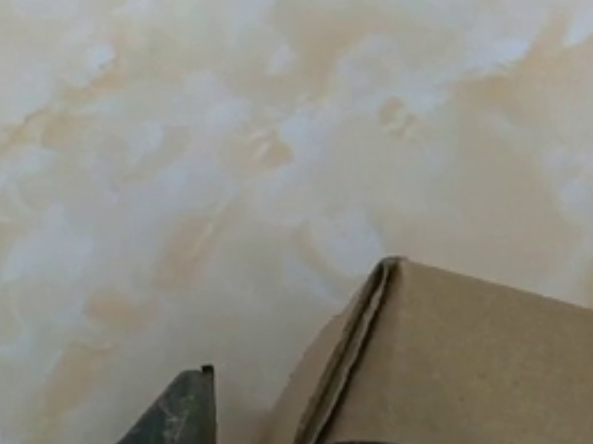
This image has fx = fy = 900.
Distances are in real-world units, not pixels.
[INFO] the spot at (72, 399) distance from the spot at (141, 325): 0.02 meters
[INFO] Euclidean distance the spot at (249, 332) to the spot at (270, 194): 0.03 meters
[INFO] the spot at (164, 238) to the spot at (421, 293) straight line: 0.09 meters
